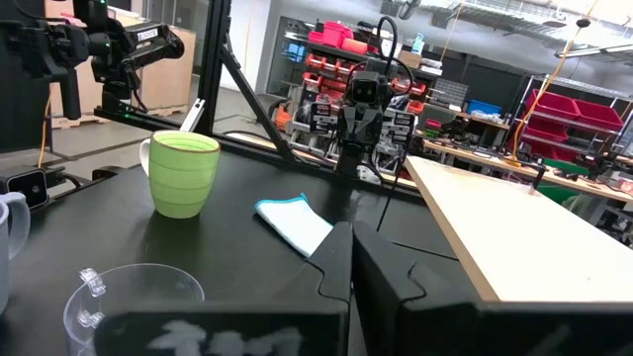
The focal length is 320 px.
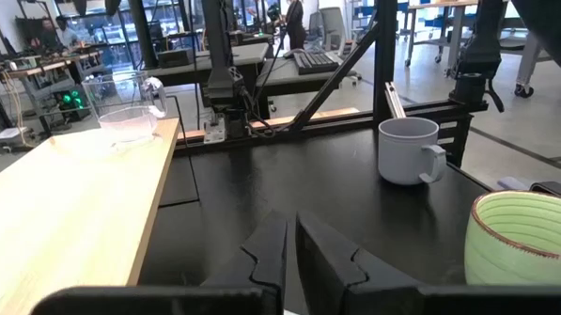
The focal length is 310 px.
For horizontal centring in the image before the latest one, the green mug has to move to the right.
